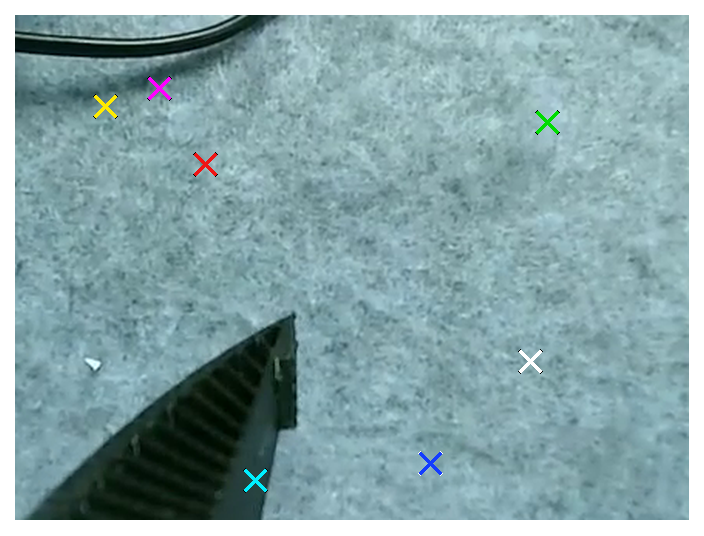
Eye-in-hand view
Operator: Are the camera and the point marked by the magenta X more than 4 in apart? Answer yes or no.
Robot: Yes.
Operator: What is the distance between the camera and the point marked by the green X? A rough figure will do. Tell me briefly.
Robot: 5 in, roughly.
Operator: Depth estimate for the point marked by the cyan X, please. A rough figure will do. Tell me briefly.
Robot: About 4 in.
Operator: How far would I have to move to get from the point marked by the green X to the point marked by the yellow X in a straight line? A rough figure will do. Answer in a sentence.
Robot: It comes to 4 in.
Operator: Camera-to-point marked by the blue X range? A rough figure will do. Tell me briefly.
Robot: Roughly 5 in.
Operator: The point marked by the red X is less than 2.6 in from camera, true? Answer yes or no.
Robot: No.
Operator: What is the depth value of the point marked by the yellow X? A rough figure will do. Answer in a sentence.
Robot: The point marked by the yellow X sits about 6 in away.
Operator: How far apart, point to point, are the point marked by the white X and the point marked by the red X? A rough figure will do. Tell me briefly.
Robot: Close to 3 in.
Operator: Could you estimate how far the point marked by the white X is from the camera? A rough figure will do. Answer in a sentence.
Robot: It's about 5 in away.
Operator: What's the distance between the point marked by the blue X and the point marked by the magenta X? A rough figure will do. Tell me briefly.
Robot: Approximately 4 in.
